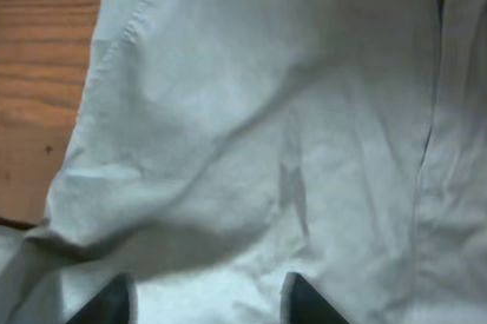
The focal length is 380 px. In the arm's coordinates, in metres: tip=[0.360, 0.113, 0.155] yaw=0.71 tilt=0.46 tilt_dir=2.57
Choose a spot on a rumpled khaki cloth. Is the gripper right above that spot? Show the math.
Rumpled khaki cloth: pixel (284, 130)
Going straight down, the gripper lands at: (243, 221)
Offset right in the picture ≈ 0.025 m
Offset up in the picture ≈ 0.058 m
Picture right, in the arm's axes = (cos(yaw), sin(yaw)) = (cos(0.71), sin(0.71)) = (0.758, 0.652)
Picture up, in the arm's axes = (-sin(yaw), cos(yaw)) = (-0.652, 0.758)
Move = offset right * picture right + offset up * picture up = 0.025 * (0.758, 0.652) + 0.058 * (-0.652, 0.758) = (-0.019, 0.060) m
Target = tip + move = (0.360, 0.113) + (-0.019, 0.060) = (0.341, 0.173) m
Length of the move = sqrt((-0.019)^2 + 0.060^2) = 0.063 m
Lined up (within 0.02 m)? 0.063 >= 0.02, so no
